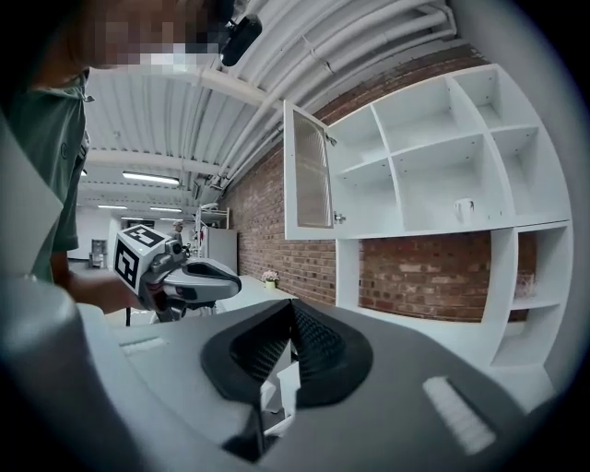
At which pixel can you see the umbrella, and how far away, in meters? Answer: Not in view
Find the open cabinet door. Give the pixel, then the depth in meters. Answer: (309,171), 0.5 meters
